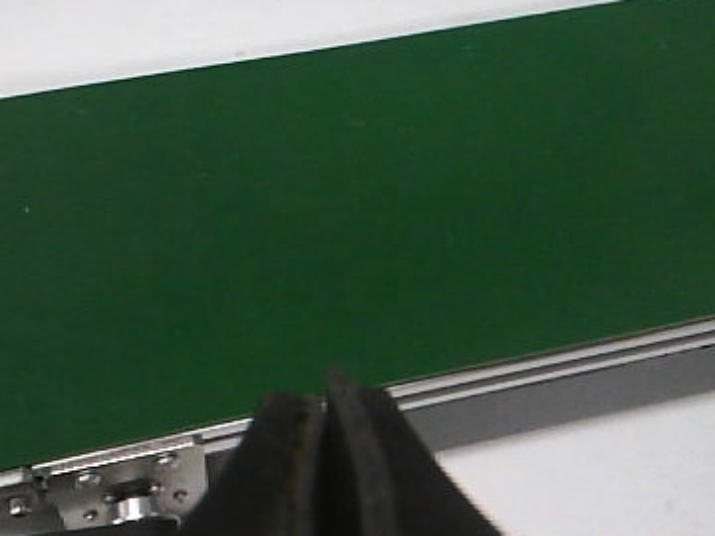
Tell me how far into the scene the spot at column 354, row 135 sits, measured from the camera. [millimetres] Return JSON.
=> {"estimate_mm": 370}
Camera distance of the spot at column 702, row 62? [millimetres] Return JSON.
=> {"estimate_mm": 399}
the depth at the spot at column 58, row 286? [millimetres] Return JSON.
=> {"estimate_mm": 328}
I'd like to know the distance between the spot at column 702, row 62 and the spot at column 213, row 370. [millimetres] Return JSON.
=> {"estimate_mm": 235}
